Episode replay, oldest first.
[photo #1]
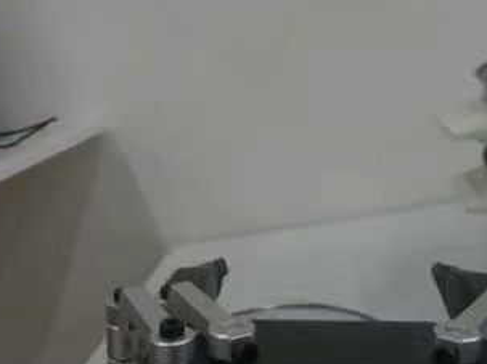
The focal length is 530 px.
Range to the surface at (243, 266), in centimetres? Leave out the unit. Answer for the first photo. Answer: 70.5
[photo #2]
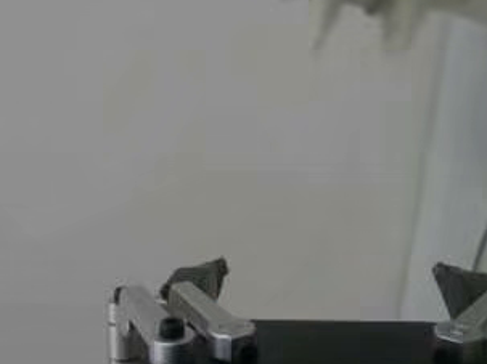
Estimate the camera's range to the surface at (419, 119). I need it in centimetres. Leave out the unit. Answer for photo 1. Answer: 70.4
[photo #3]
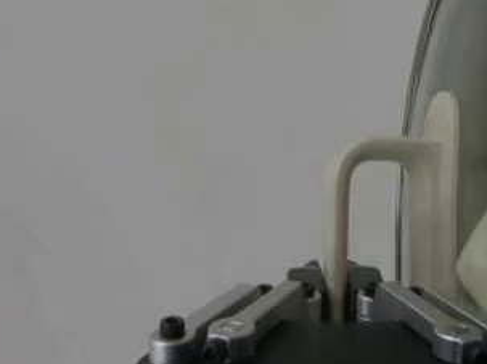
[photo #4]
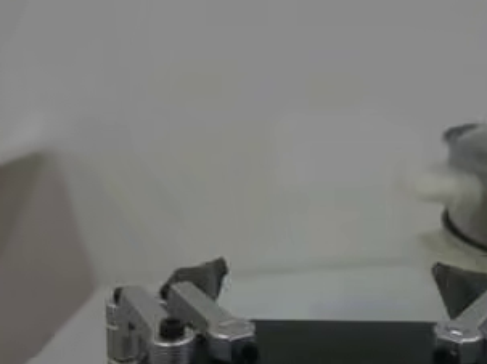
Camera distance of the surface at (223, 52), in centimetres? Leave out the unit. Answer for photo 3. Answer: 50.2
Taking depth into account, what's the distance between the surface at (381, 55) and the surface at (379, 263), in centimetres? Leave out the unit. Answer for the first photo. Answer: 27.7
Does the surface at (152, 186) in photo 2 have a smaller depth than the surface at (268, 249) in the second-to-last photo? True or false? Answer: false
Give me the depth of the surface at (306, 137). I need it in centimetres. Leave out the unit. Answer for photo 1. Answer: 74.6
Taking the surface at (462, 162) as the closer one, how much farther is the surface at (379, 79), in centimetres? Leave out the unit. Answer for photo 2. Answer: 12.3
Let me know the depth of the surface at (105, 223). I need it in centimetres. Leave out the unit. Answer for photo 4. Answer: 78.5
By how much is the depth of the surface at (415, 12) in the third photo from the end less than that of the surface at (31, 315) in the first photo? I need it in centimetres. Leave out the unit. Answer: 60.4
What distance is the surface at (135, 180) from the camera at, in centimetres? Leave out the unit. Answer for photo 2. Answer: 72.6
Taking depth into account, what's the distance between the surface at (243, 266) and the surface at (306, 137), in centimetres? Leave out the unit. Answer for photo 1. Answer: 19.9
